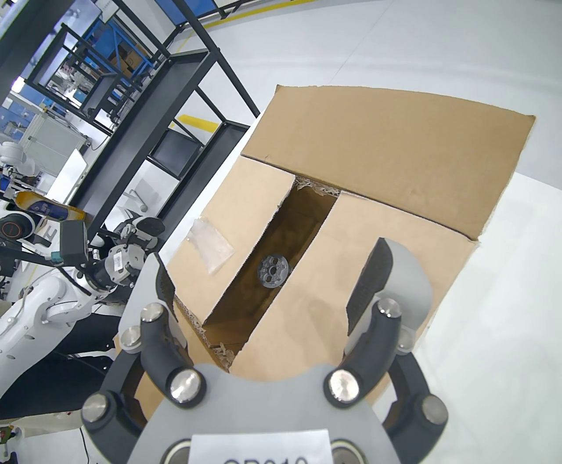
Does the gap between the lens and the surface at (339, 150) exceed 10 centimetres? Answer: yes
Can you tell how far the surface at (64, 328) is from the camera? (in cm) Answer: about 40.6 centimetres
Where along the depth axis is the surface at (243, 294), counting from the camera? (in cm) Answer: about 37.0 centimetres
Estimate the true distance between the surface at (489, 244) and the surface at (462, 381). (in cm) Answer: about 17.9 centimetres
